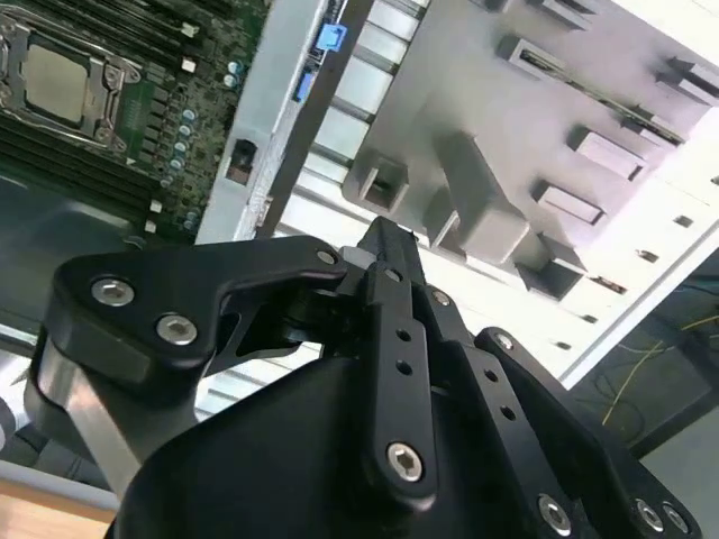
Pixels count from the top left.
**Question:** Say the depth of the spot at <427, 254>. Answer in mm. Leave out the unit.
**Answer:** 404

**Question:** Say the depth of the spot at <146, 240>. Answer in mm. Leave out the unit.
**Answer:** 370

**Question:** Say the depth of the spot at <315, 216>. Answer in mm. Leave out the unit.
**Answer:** 388

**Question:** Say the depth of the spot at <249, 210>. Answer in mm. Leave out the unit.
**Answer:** 226

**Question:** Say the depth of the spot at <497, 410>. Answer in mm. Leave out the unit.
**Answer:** 83

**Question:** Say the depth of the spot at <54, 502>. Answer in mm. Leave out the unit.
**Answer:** 930

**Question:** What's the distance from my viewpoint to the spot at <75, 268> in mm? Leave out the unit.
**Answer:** 75

